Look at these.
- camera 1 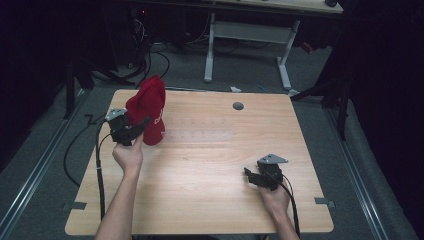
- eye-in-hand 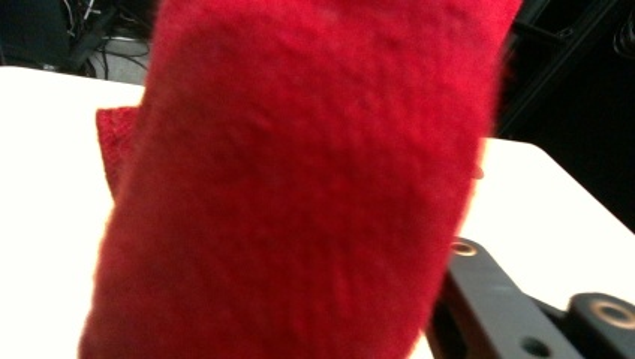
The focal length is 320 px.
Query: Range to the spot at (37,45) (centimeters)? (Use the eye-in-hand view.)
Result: 112.0
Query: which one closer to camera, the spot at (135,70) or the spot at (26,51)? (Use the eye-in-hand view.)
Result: spot at (26,51)
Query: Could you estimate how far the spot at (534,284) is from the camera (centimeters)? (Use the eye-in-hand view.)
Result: 32.9
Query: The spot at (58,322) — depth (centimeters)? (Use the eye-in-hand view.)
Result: 17.8
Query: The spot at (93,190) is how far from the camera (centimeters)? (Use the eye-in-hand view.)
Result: 24.1
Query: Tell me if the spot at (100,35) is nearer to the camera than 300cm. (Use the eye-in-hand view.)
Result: yes
